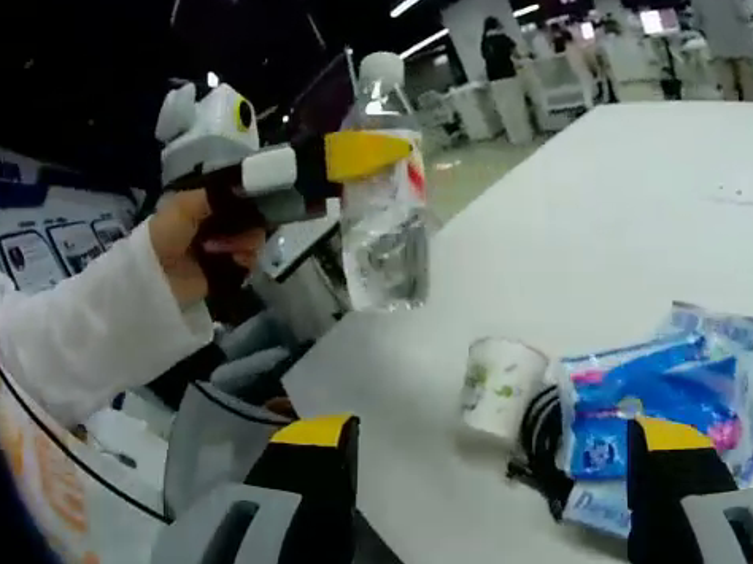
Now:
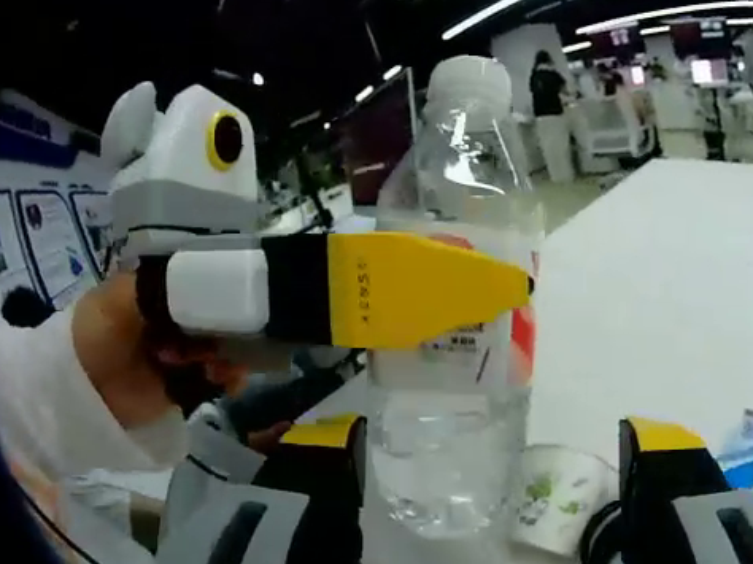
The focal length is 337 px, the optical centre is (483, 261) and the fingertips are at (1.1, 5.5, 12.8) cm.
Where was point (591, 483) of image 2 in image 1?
[522, 369]
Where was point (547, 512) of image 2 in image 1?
[484, 396]
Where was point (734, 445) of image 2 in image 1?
[663, 332]
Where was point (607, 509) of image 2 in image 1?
[545, 398]
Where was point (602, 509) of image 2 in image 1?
[539, 396]
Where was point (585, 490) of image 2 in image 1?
[517, 375]
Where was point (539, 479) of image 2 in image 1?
[475, 368]
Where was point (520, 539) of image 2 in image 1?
[463, 425]
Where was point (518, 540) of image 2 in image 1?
[462, 427]
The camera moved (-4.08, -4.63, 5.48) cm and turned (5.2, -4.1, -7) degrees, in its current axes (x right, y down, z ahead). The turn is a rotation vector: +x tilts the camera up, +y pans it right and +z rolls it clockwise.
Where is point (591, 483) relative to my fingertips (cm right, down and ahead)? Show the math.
Match in image 1: (522, 369)
Lens distortion: too large to triangulate
Estimated depth ≈ 19.4 cm
Right of the camera ≈ 7.8 cm
Down from the camera ≈ 16.0 cm
Offset = (right, down, depth) - fingertips = (7.8, 16.0, 19.4) - (1.1, 5.5, 12.8) = (6.7, 10.5, 6.6) cm
Would closing now pinch that exact spot? no
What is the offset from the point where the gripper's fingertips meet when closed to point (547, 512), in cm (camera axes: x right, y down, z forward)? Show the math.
Match in image 1: (484, 396)
Lens distortion: too large to triangulate
Estimated depth ≈ 18.3 cm
Right of the camera ≈ 4.4 cm
Down from the camera ≈ 17.4 cm
Offset = (right, down, depth) - fingertips = (4.4, 17.4, 18.3) - (1.1, 5.5, 12.8) = (3.3, 11.9, 5.5) cm
Would closing now pinch that exact spot? no
